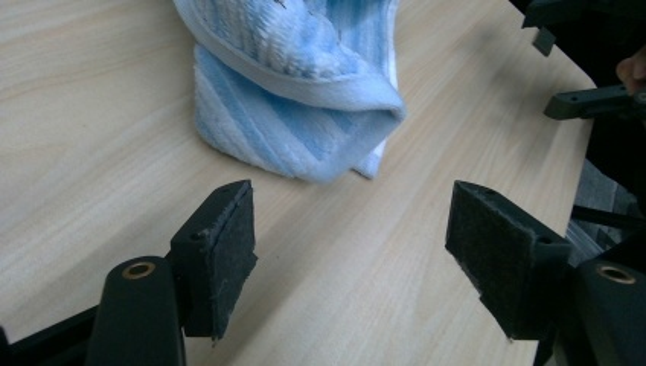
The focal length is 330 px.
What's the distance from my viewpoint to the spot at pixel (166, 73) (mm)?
165 millimeters

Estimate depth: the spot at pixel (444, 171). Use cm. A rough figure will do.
21 centimeters

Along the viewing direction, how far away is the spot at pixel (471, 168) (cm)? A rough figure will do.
23 centimeters

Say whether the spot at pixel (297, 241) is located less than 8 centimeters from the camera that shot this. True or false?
false

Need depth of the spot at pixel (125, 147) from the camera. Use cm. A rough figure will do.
14 centimeters

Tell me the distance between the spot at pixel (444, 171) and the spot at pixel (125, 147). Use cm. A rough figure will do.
18 centimeters

